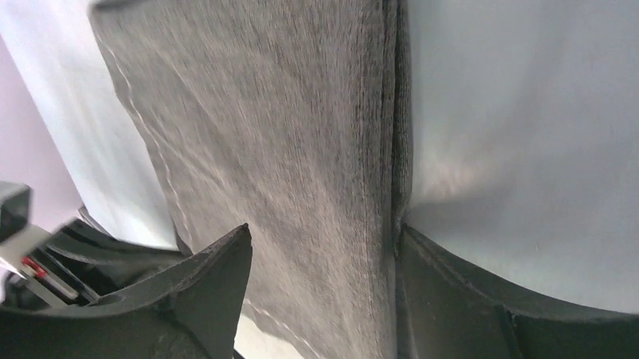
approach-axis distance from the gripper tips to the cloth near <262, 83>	6 centimetres
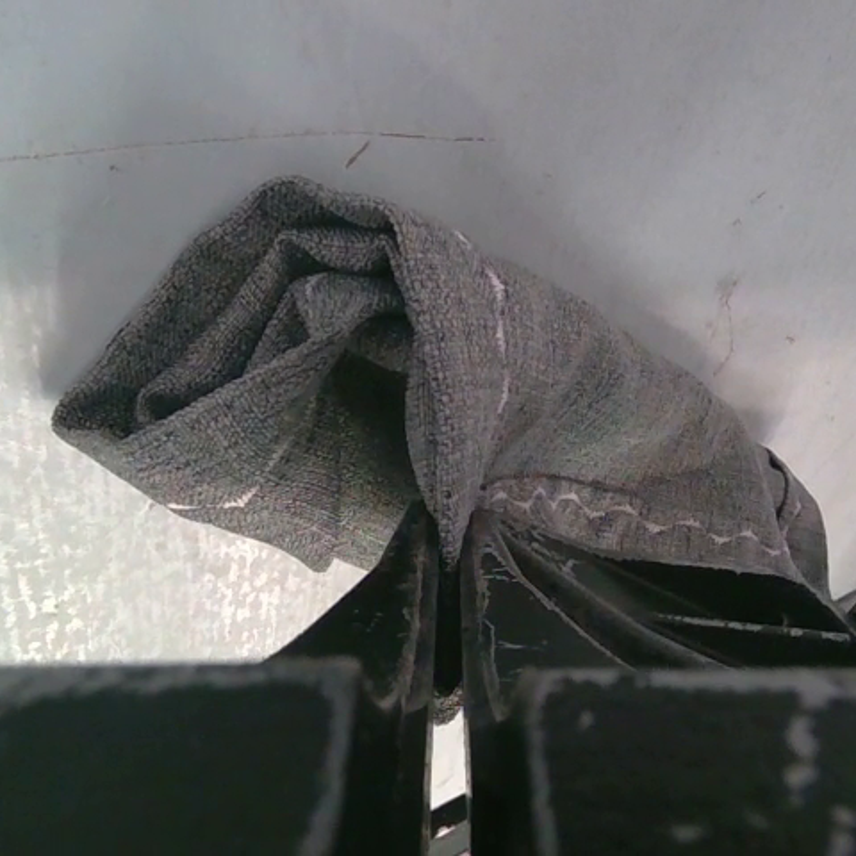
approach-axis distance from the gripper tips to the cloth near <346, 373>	2 centimetres
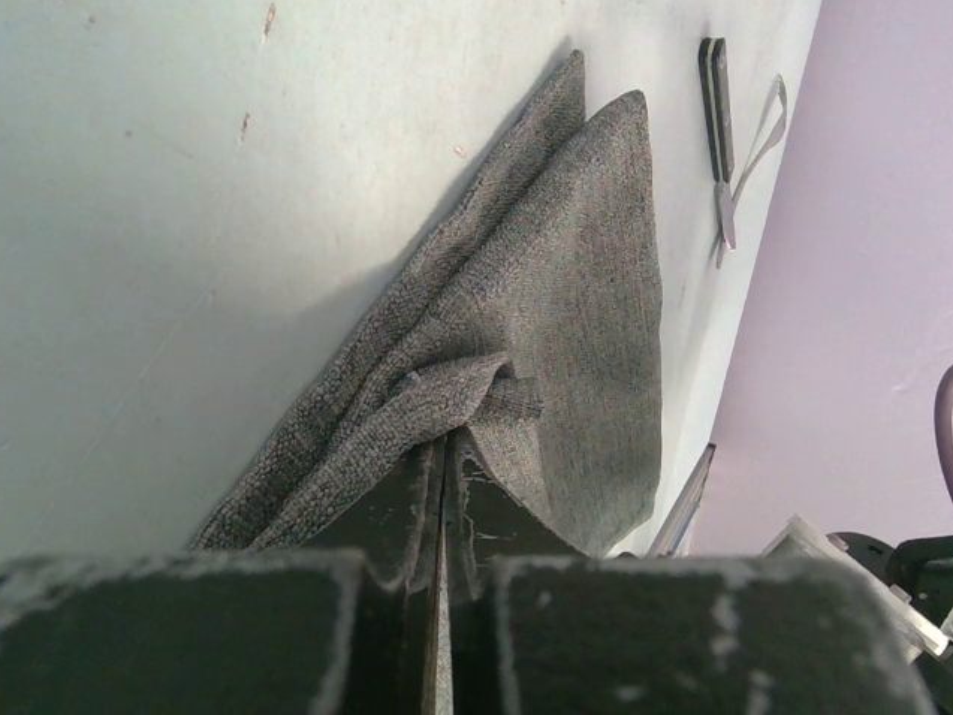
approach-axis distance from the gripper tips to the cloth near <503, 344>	2 centimetres
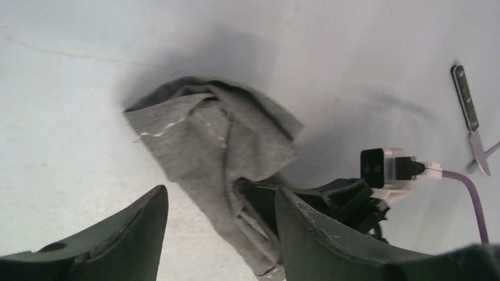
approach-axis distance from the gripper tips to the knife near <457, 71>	23 centimetres
